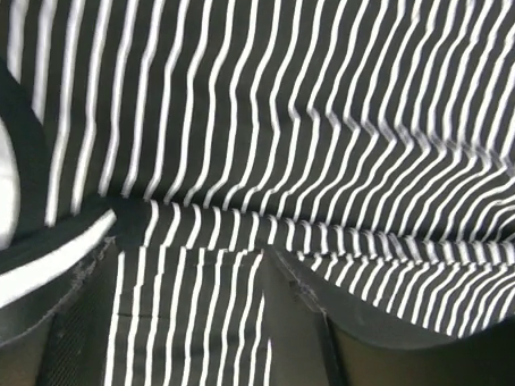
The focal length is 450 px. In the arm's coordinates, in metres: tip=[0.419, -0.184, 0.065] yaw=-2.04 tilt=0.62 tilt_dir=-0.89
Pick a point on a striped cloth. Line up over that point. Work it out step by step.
Striped cloth: pixel (191, 319)
Where the gripper would land: (161, 203)
Gap right in the picture ≈ 0.014 m
Gap up in the picture ≈ -0.063 m
Picture right, in the arm's axes = (cos(yaw), sin(yaw)) = (cos(-2.04), sin(-2.04)) = (-0.452, -0.892)
Picture up, in the arm's axes = (-sin(yaw), cos(yaw)) = (0.892, -0.452)
Move = gap right · picture right + gap up · picture up = 0.014 · (-0.452, -0.892) + (-0.063) · (0.892, -0.452) = (-0.063, 0.016) m
Goal = tip + move = (0.419, -0.184) + (-0.063, 0.016) = (0.356, -0.168) m
Length of the move = √((-0.063)² + 0.016²) = 0.065 m
Already lined up (within 0.02 m)? 0.065 ≥ 0.02, so no
